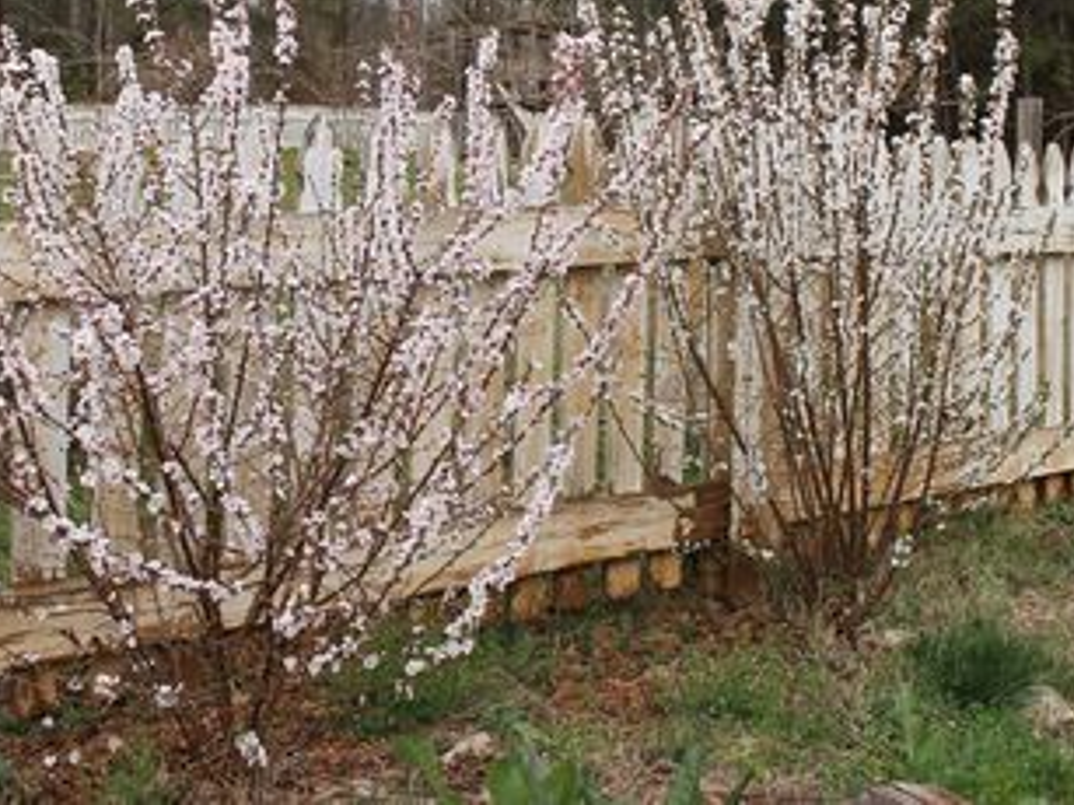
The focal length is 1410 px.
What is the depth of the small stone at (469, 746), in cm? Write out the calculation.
Endpoints: (441, 756), (496, 743)
True span ≈ 11.5 cm
Span in the image = √((496 - 441)² + (756 - 743)²) = 57 px
Distance from the camera = focal length × true span / span in the image = 1410 × 11.5 / 57 = 284.5 cm
